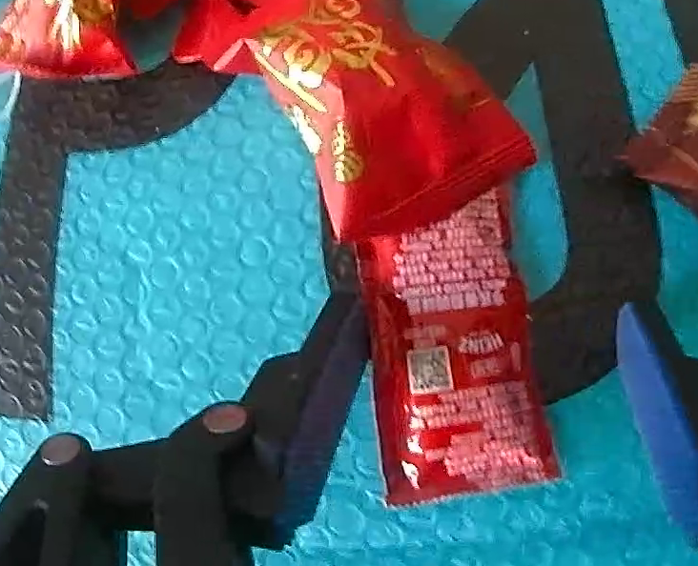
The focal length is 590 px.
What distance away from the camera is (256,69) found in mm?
134

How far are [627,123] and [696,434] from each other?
86 mm

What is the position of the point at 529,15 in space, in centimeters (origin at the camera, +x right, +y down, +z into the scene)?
(4.5, -6.9, 13.6)

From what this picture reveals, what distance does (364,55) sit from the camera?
0.113 metres

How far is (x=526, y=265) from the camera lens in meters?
0.123

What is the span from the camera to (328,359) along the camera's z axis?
0.331ft

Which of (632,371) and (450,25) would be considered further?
(450,25)

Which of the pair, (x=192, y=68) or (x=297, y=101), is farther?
(x=192, y=68)

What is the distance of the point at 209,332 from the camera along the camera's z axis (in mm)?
127

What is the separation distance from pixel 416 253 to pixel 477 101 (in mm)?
35

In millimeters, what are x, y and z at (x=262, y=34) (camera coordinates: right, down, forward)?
(-21, -52, 119)

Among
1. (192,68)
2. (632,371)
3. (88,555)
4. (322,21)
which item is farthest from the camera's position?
(192,68)

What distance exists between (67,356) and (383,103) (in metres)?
0.094

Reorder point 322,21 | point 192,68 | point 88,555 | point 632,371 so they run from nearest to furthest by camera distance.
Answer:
point 88,555 < point 632,371 < point 322,21 < point 192,68

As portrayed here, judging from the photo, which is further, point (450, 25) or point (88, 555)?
point (450, 25)

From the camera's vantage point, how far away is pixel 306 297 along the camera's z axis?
0.415 feet

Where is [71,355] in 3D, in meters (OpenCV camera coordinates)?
(-0.066, 0.020, 0.128)

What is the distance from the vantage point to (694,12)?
13.1cm

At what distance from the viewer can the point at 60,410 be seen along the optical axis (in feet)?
0.414

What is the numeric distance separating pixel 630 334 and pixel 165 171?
0.108 metres

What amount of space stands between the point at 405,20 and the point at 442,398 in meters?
0.084

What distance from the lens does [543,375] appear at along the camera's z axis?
11.8cm

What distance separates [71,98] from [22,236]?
0.127 ft
